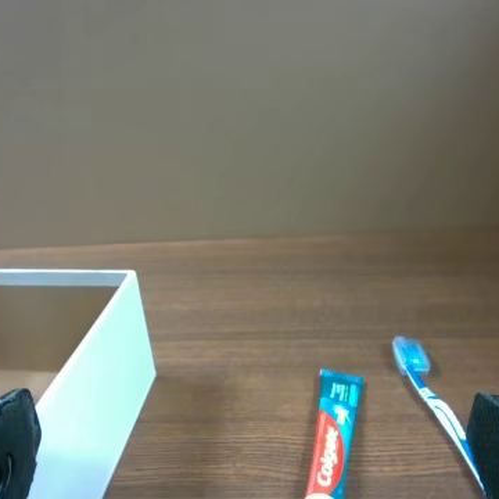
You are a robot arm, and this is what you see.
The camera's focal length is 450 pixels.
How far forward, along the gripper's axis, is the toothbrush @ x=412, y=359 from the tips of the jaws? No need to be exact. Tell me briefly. Around 230 mm forward.
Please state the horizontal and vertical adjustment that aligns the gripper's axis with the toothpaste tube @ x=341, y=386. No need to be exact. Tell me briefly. Shift 58 mm right and 171 mm down.
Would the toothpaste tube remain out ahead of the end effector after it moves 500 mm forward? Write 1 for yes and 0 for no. 0
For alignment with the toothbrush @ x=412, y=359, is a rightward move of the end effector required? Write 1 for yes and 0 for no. 1
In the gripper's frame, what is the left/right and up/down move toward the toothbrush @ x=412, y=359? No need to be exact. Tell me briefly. The gripper should go 121 mm right and 168 mm down.
